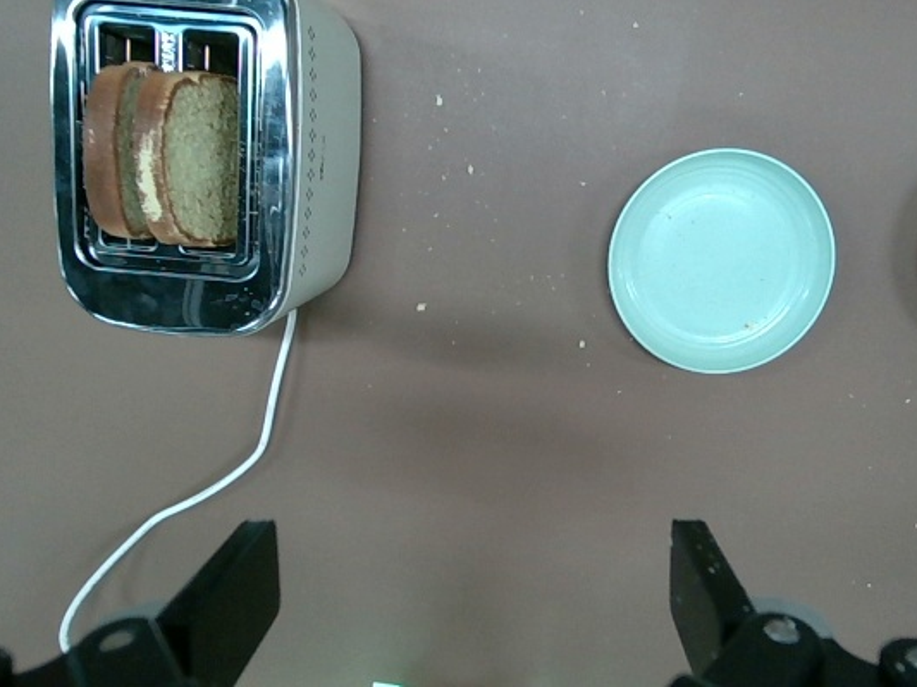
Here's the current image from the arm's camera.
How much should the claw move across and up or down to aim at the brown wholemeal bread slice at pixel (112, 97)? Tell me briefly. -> Approximately 21.7 cm left and 14.6 cm up.
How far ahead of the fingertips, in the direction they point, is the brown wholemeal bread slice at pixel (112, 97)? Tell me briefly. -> Approx. 21.9 cm.
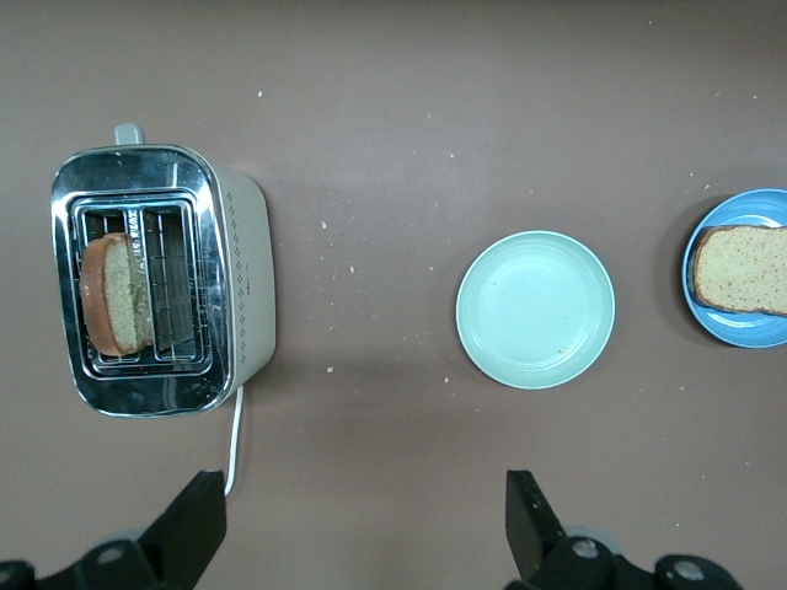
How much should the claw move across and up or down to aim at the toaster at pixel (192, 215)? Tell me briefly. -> Approximately 17.0 cm left and 11.4 cm up.
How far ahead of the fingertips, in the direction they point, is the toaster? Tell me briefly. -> Approx. 26.3 cm.
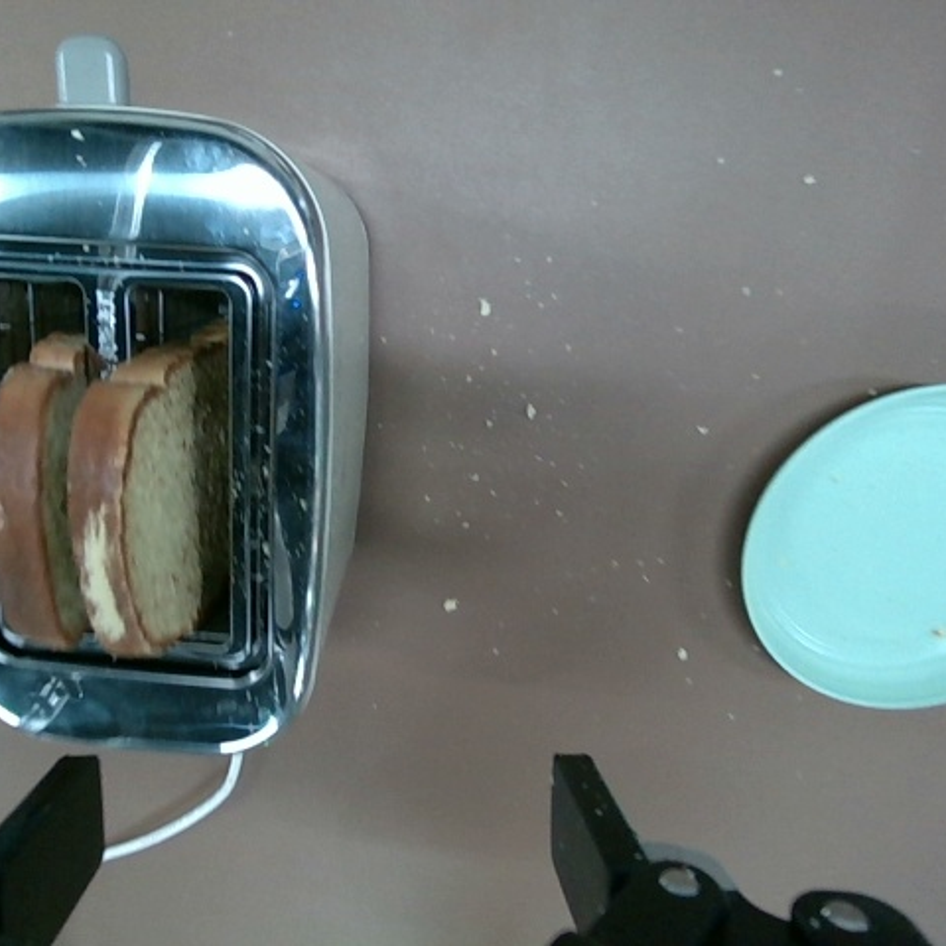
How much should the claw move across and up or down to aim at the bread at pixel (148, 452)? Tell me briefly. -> Approximately 6.5 cm left and 6.4 cm up.
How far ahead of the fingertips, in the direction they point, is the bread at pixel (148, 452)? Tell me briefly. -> Approx. 9.2 cm.
